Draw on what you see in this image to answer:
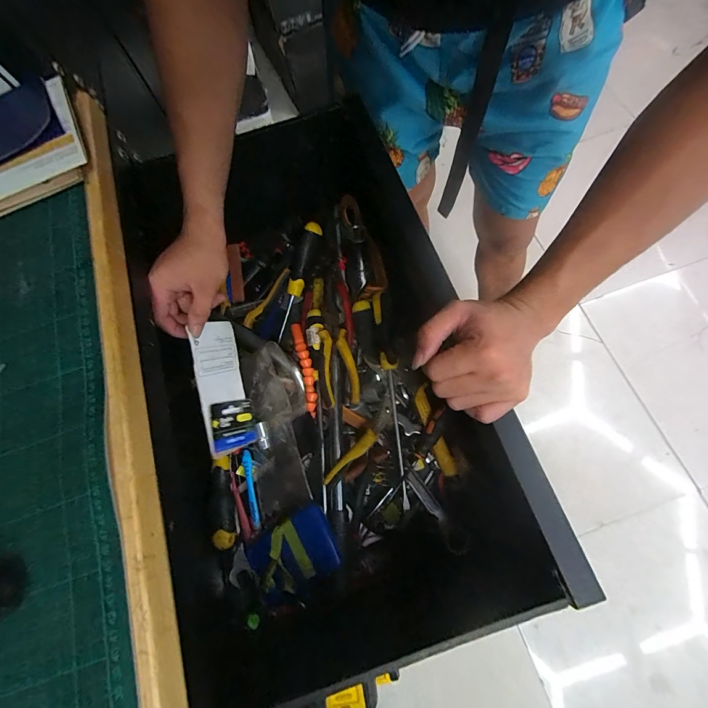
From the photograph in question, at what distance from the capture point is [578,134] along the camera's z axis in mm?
493

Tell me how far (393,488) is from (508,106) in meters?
0.535

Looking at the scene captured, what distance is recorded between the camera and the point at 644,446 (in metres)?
0.986

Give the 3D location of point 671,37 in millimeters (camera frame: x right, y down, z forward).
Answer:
(1423, -1417, 1542)

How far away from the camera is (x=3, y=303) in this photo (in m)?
0.298

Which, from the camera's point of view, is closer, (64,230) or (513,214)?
(64,230)

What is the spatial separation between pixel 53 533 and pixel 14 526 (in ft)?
0.102

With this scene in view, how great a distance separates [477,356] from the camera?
0.273 meters

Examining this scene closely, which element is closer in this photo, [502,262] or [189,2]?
[189,2]

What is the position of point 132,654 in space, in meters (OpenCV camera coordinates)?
(-0.137, 0.186, 0.213)

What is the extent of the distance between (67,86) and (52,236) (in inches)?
7.42

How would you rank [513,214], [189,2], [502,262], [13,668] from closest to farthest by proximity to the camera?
[13,668]
[189,2]
[513,214]
[502,262]

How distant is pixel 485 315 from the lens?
294mm

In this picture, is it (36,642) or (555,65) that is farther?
(555,65)

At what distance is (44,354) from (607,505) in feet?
3.967

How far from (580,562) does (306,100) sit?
1657 mm

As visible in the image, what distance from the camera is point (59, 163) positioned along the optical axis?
1.077 ft

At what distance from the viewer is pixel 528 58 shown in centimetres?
41.1

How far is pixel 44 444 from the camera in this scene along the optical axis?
0.257m

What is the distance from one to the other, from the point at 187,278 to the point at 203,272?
0.019 m

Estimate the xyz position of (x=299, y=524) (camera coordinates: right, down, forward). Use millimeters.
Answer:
(-68, 211, 427)

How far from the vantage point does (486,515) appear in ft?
1.377

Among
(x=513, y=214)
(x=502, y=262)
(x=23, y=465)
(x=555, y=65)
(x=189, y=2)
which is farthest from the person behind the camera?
(x=502, y=262)
